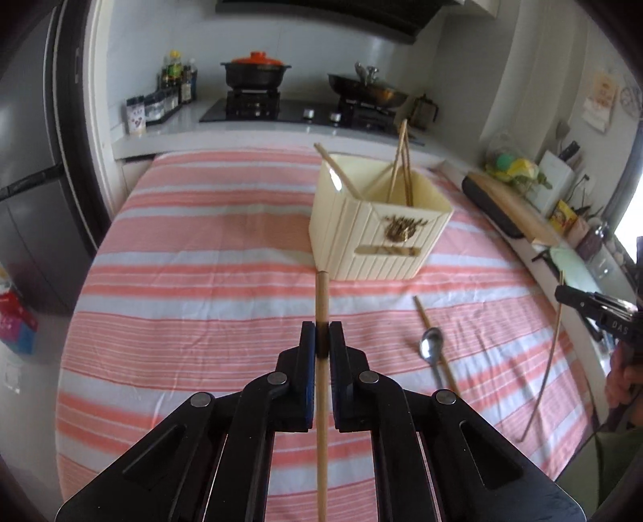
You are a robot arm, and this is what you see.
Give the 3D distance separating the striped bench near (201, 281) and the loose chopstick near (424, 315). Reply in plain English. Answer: The actual distance between the striped bench near (201, 281) and the loose chopstick near (424, 315) is close to 0.295 m.
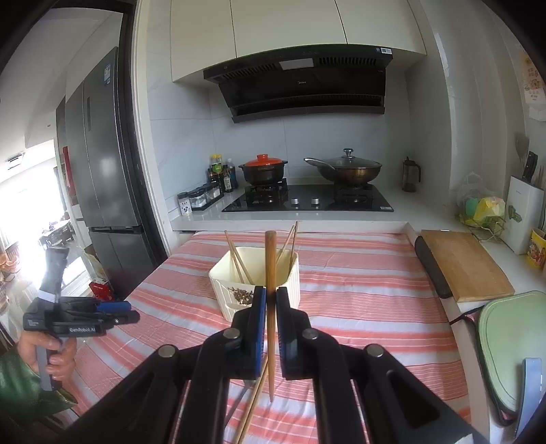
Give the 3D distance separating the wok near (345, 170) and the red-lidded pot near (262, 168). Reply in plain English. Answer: The actual distance between the wok near (345, 170) and the red-lidded pot near (262, 168) is close to 0.382 m.
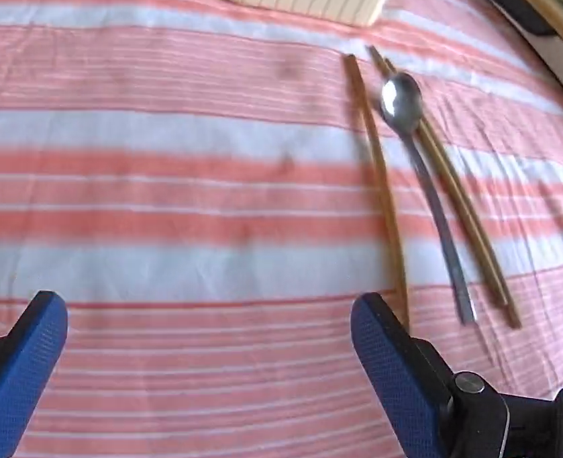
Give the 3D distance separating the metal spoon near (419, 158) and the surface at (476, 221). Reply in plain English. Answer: The actual distance between the metal spoon near (419, 158) and the surface at (476, 221) is close to 0.058 m.
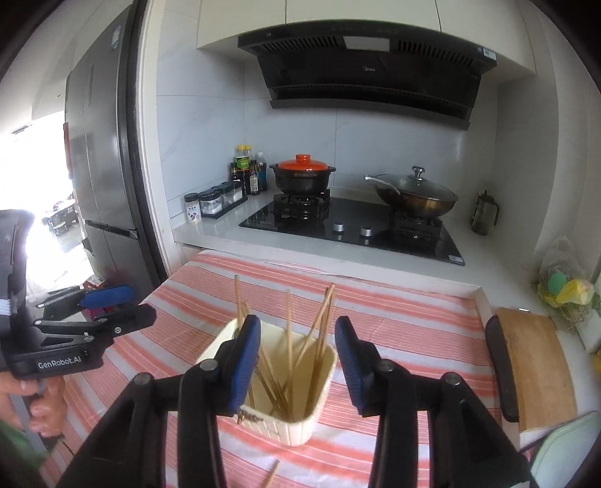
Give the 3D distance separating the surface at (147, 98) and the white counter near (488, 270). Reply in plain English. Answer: The actual distance between the surface at (147, 98) and the white counter near (488, 270) is close to 1.210 m.
